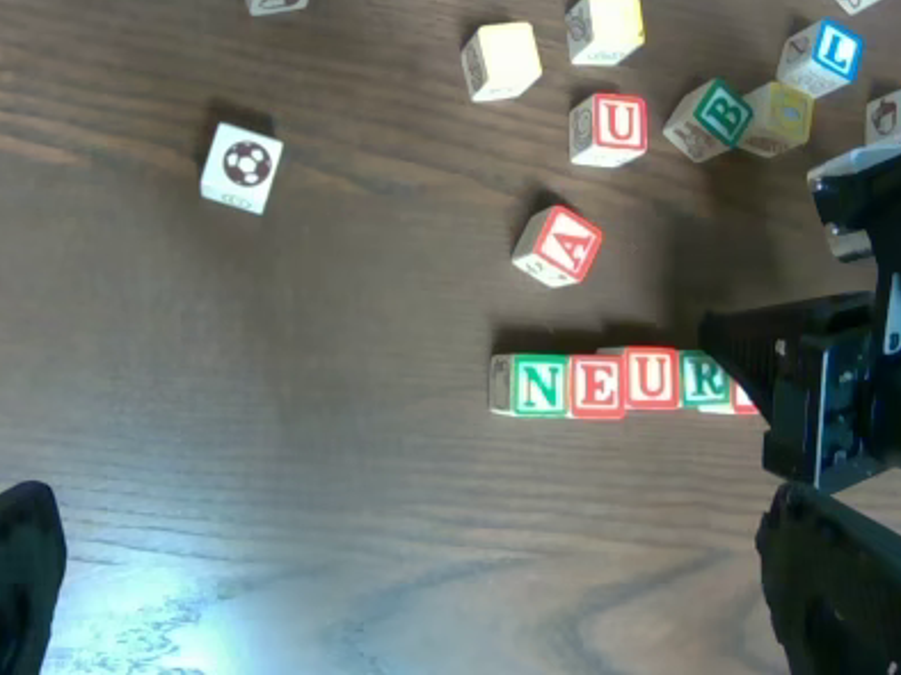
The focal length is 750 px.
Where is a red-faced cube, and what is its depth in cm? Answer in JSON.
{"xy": [611, 115], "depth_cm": 38.9}
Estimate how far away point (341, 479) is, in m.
0.359
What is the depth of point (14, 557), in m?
0.088
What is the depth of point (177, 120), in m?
0.364
